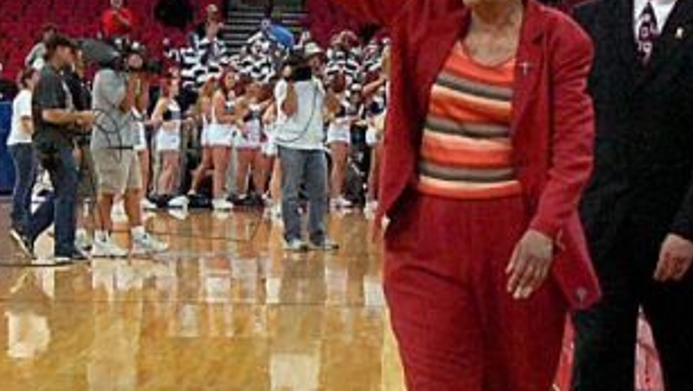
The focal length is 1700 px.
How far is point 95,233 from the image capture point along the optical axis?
12.8 metres

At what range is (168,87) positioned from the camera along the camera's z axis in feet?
62.0

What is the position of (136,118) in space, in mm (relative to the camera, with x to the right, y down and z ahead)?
(-1544, -564, 12595)

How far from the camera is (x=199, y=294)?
10.1m

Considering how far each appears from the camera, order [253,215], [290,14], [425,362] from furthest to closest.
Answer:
1. [290,14]
2. [253,215]
3. [425,362]

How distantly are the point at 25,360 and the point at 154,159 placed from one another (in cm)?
1188

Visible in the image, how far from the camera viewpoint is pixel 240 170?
18.8 metres

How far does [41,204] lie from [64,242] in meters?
0.80

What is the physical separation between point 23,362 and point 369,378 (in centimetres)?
154

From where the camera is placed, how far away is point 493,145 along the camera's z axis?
3.75m

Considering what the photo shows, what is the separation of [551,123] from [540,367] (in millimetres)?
561

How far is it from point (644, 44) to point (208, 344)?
412 cm

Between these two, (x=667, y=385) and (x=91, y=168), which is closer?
(x=667, y=385)

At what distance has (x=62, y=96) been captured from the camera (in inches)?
451

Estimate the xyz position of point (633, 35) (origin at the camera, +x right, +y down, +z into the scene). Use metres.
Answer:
(0.74, -0.41, 4.37)

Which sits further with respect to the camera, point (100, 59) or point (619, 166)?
point (100, 59)

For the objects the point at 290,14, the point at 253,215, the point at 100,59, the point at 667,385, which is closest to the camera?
the point at 667,385

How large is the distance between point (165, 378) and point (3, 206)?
11669 mm

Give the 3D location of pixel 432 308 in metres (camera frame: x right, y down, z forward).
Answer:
(0.19, 0.25, 3.76)

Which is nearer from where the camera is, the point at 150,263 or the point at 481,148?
the point at 481,148

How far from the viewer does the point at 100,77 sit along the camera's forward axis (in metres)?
12.1

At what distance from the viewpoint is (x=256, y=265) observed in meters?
11.9

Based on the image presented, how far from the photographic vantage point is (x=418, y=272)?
3.77m
